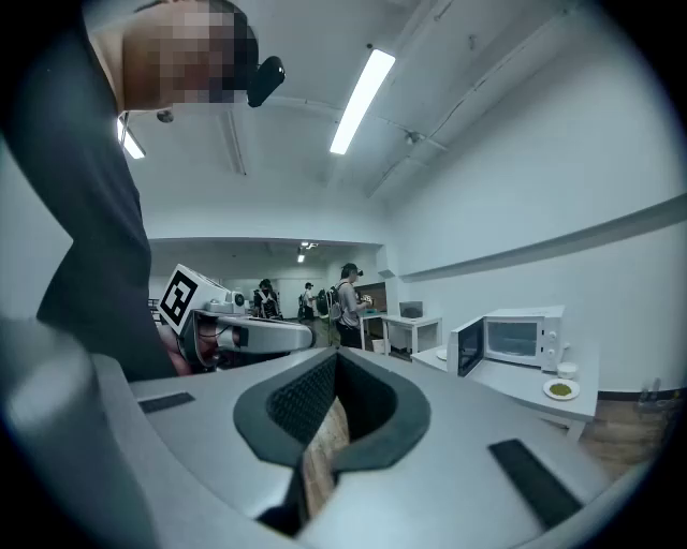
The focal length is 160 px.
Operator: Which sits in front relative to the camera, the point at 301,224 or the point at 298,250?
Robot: point at 301,224
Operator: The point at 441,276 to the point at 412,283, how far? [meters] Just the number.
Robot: 0.66
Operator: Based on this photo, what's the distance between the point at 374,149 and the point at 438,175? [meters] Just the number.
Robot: 1.04
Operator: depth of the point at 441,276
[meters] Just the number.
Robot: 2.19
